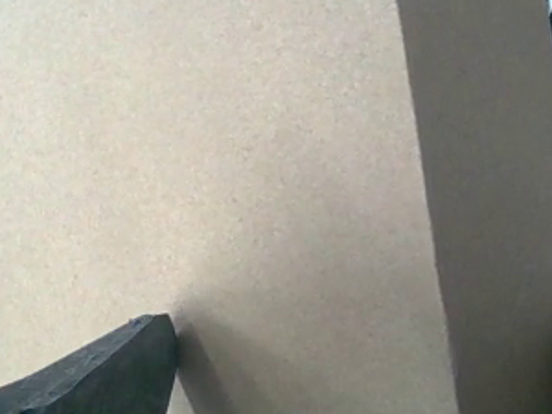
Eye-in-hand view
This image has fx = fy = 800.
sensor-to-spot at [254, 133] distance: 138 mm
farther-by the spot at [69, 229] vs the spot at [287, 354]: 40 mm
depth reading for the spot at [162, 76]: 153 mm
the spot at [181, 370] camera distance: 155 mm
